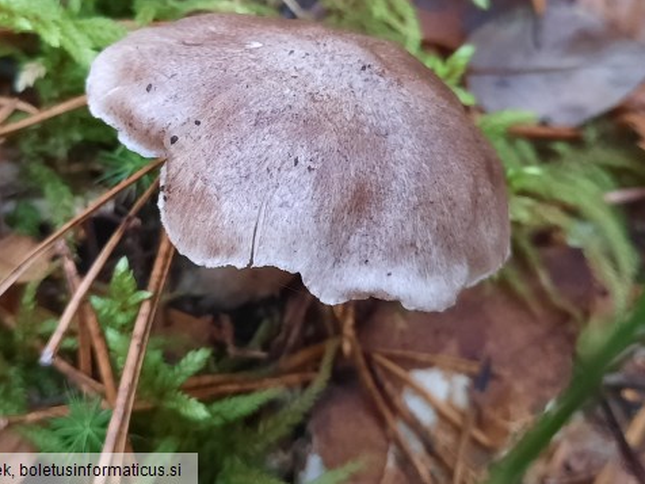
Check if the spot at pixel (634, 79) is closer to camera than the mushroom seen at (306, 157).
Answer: nope
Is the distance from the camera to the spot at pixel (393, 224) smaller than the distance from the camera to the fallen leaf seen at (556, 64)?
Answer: yep
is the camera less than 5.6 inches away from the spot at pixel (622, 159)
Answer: nope
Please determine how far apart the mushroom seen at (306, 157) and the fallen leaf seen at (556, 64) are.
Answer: 6.8 centimeters
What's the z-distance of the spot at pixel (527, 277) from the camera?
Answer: 17.8 centimeters
